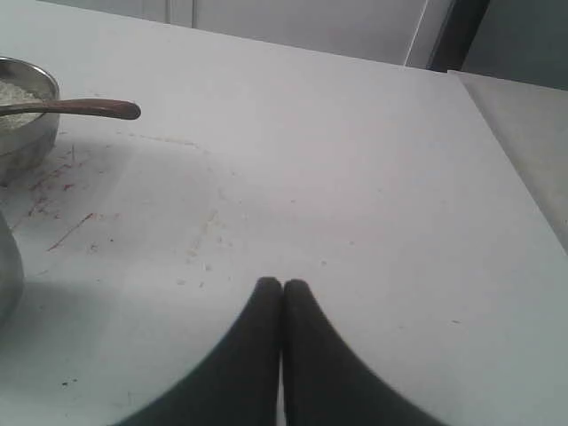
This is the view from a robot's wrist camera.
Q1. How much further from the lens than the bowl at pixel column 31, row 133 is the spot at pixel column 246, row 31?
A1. 0.580 metres

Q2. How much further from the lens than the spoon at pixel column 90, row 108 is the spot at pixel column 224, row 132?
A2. 0.160 metres

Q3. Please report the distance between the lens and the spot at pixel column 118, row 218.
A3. 0.349 metres

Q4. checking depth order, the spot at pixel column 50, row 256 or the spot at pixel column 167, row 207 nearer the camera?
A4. the spot at pixel column 50, row 256

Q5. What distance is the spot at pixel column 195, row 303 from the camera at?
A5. 0.300 metres

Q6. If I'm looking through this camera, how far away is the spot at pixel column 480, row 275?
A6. 0.374 metres

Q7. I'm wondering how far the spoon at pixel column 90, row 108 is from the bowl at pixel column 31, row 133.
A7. 0.048 metres

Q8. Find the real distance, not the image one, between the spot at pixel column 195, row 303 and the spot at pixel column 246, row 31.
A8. 0.722 metres

